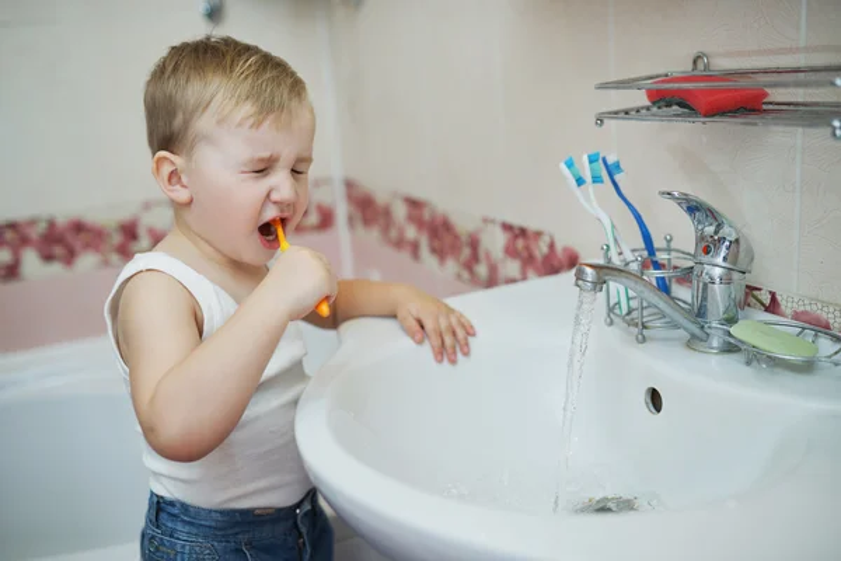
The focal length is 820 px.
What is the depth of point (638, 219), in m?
0.813
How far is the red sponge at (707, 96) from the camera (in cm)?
69.1
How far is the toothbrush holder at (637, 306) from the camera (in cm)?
82.1
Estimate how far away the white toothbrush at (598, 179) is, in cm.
82.6
